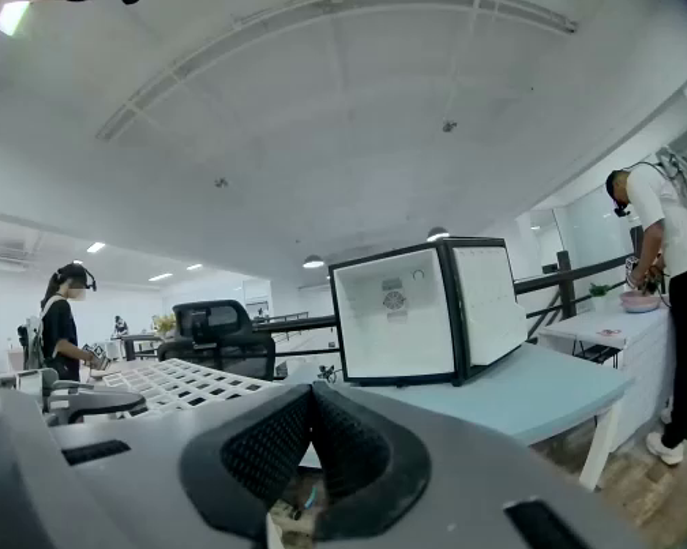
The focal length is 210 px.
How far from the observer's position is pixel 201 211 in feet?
8.416

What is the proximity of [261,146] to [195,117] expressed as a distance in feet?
3.252

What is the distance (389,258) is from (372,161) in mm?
3210

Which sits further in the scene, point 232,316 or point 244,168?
point 244,168

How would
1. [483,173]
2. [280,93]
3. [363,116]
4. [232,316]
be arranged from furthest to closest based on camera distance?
[483,173], [363,116], [280,93], [232,316]

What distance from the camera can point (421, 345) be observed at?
81.7 centimetres

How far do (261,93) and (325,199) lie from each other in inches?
87.03

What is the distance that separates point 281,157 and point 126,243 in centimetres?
253.8

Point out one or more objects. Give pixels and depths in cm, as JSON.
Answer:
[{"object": "fridge", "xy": [400, 315], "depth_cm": 86.1}, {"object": "shelf", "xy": [183, 383], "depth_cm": 20.2}]

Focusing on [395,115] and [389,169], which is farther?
[389,169]

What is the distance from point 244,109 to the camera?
6.327 ft

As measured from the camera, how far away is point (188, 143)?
6.255ft

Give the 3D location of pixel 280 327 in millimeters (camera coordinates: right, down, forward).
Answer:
(-418, 356, 1298)

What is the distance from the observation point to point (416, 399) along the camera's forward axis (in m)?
0.547

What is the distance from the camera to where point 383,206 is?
3892 mm

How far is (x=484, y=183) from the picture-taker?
130.13 inches

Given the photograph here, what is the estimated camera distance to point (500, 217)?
3484 mm

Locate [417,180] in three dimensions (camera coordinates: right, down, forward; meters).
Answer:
(1.366, -1.688, 3.514)
